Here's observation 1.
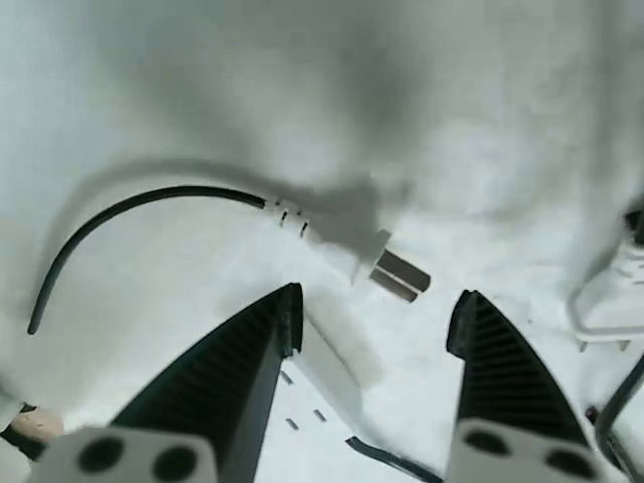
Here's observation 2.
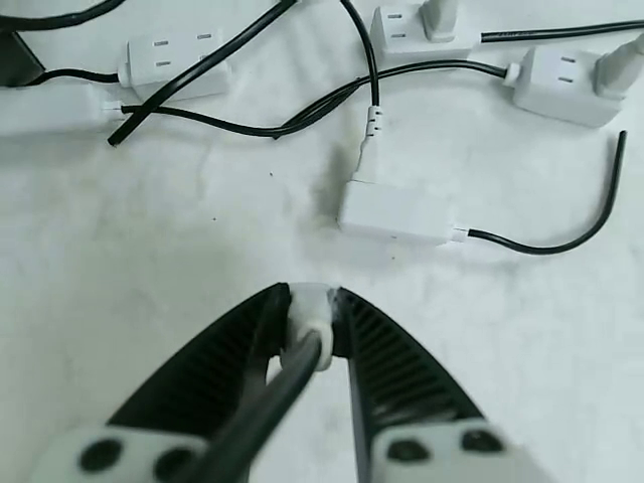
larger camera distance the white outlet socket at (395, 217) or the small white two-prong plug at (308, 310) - The white outlet socket
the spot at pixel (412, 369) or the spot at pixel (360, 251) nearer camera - The spot at pixel (412, 369)
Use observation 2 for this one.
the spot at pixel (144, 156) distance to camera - 234 mm
